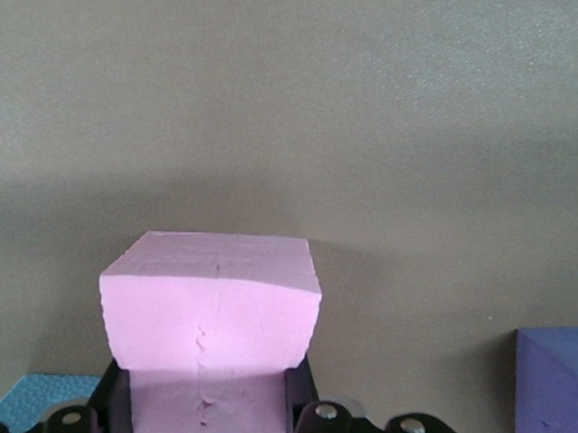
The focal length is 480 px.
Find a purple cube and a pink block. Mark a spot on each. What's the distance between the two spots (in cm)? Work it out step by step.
Purple cube: pixel (574, 370), depth ≈ 15.6 cm
Pink block: pixel (210, 313), depth ≈ 13.1 cm
Difference across the image ≈ 12.1 cm
Depth difference = 15.6 - 13.1 = 2.5 cm
Total distance = sqrt(difference across the image^2 + depth difference^2) = sqrt(12.1^2 + 2.5^2) = 12.4 cm
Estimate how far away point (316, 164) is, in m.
0.184
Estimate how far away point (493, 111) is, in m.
0.178
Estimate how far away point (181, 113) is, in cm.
18.5
